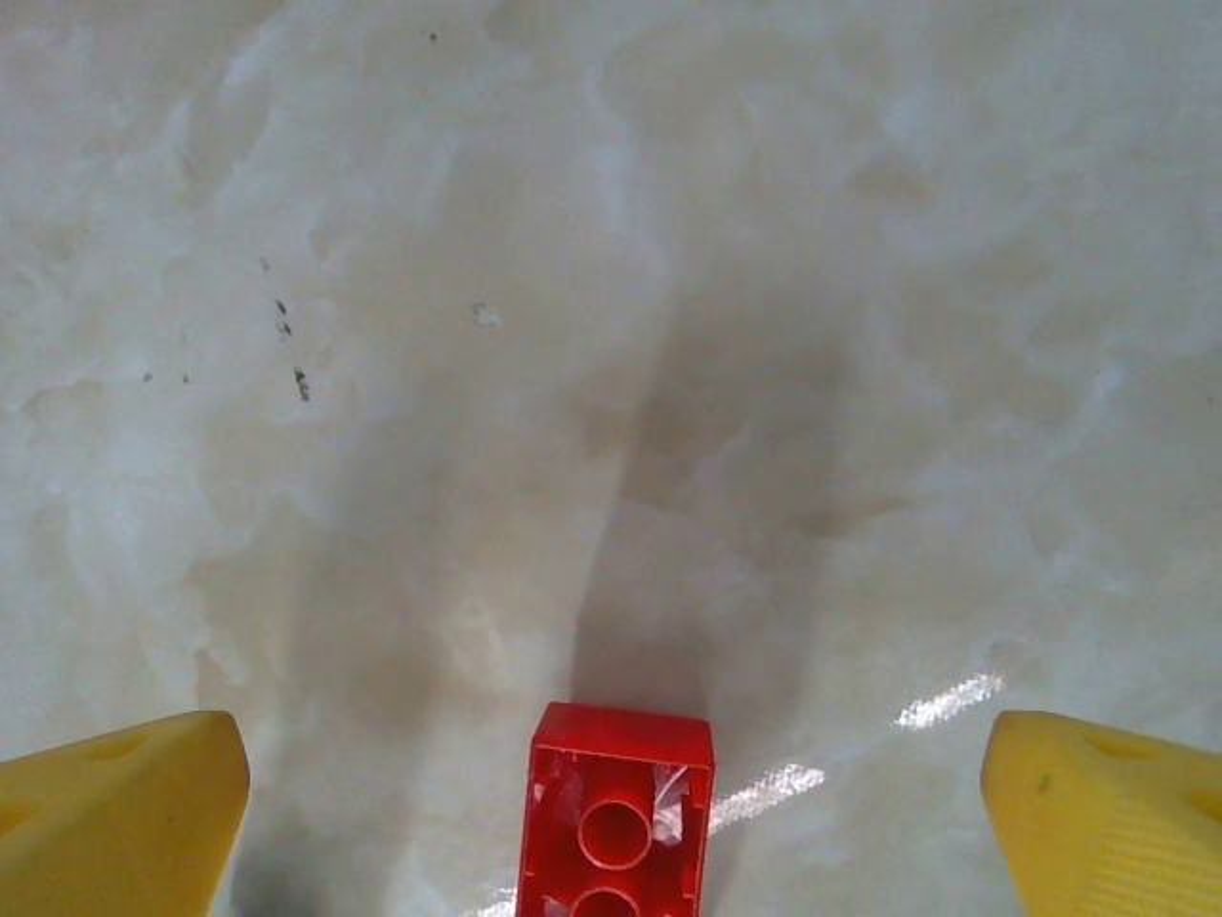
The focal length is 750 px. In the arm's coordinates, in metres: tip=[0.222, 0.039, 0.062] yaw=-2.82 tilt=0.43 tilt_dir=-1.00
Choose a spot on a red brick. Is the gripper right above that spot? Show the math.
Red brick: at (615, 812)
Where the gripper would land: (644, 634)
Error right in the image ≈ -0.005 m
Error up in the image ≈ -0.030 m
Image right, in the arm's axes = (cos(yaw), sin(yaw)) = (cos(-2.82), sin(-2.82)) = (-0.949, -0.316)
Image up, in the arm's axes = (-sin(yaw), cos(yaw)) = (0.316, -0.949)
Move = error right × image right + error up × image up = -0.005 × (-0.949, -0.316) + (-0.030) × (0.316, -0.949) = (-0.005, 0.030) m
New position = tip + move = (0.222, 0.039) + (-0.005, 0.030) = (0.217, 0.069) m
Distance to move = √((-0.005)² + 0.030²) = 0.030 m
Lined up (within 0.02 m)? 0.030 ≥ 0.02, so no
